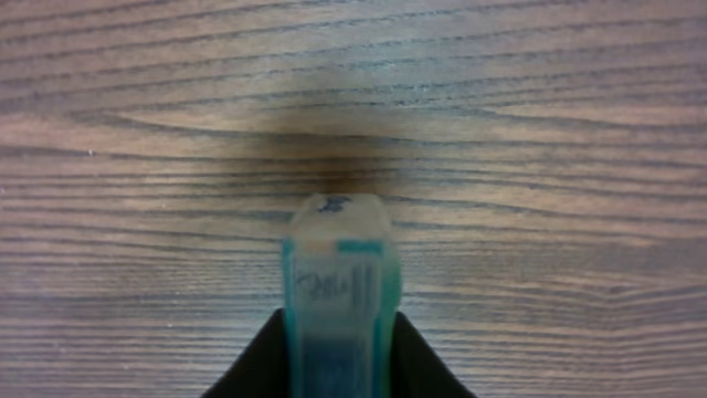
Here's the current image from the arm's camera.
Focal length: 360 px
Point (246, 294) to point (377, 100), how far, in cm? No need to be exact. Write numbers in words.
nine centimetres
Measure point (630, 376) to point (161, 318), straight line. I need it in cm. No need to be exact. Write numbers in words.
twenty centimetres
Find the depth of point (630, 376). I need it in cm. No need to be exact. Write numbers in words.
fifteen centimetres
Straight-line distance, point (446, 310) to point (204, 65), in cm? No need to be exact. Write numbers in words.
thirteen centimetres
Estimate how far from the lens point (377, 100) is. I need it in cm. No need to be exact. Write numbers in words.
thirteen centimetres
Estimate the camera's range to point (446, 310). I need it in cm. No need to be exact. Write numbers in words.
fifteen centimetres
how far away is point (204, 65) from the camera in this shot
I need it in cm. No need to be exact. Write numbers in words.
thirteen centimetres
